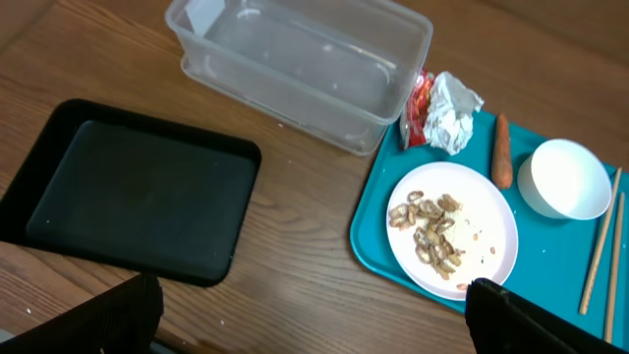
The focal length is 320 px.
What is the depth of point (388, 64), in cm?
51.4
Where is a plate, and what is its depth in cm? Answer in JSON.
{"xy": [482, 234], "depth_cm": 43.9}
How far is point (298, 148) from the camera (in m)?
0.459
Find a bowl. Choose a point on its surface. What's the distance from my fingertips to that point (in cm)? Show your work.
Where the fingertips would meet: pixel (312, 291), depth ≈ 9.5 cm
Bowl: pixel (564, 185), depth ≈ 47.4 cm
Ahead = object depth - fingertip depth = 47.4 - 9.5 = 37.9 cm
Right of the fingertips ≈ 37.5 cm
Down from the fingertips ≈ -2.3 cm
Straight-line distance = √(ahead² + right² + down²) = √(37.9² + 37.5² + (-2.3)²) = 53.4 cm
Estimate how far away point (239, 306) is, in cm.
38.3
